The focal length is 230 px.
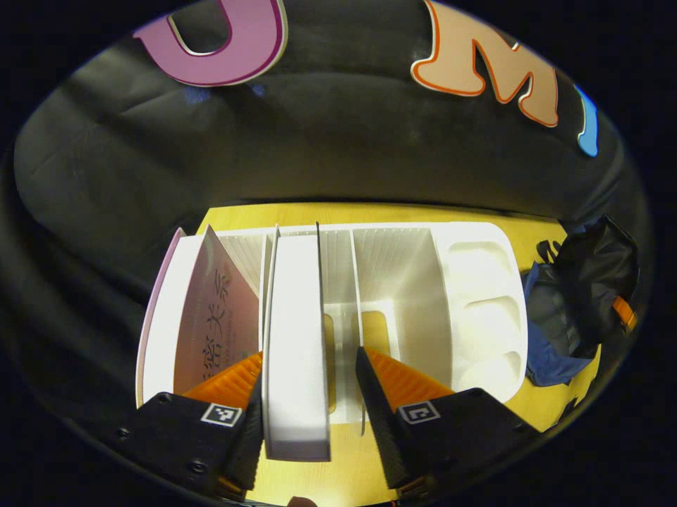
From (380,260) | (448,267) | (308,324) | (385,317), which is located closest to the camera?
(308,324)

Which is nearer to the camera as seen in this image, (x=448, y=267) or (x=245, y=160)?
(x=448, y=267)

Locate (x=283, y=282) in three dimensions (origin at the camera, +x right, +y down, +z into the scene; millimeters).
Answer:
(-34, 20, 135)

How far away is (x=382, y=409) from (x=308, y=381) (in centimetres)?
4.0

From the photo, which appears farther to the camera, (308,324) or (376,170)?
(376,170)

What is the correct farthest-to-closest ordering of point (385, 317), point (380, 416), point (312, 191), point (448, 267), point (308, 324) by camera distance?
point (312, 191), point (385, 317), point (448, 267), point (308, 324), point (380, 416)

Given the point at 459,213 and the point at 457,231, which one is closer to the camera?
the point at 457,231

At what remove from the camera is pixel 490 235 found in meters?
0.22

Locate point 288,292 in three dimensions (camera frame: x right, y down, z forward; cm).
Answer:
(-3.0, 2.7, 13.1)

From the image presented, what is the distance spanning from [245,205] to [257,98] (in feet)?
0.95

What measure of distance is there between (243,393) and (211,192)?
1.490 ft

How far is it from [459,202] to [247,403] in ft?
1.70

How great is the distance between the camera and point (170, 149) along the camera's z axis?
273mm

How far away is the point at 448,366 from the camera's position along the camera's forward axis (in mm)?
163

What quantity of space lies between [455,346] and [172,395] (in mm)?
209

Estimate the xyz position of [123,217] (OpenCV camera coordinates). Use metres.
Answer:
(-0.434, -0.090, 0.298)

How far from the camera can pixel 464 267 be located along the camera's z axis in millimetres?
207

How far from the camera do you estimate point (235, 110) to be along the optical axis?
0.763ft

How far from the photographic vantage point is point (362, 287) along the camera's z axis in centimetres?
30.8

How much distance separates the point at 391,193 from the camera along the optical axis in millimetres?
423

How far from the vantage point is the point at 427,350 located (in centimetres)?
21.5

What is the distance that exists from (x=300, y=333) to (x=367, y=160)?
323 mm

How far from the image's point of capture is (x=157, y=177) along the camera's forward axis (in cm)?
31.6
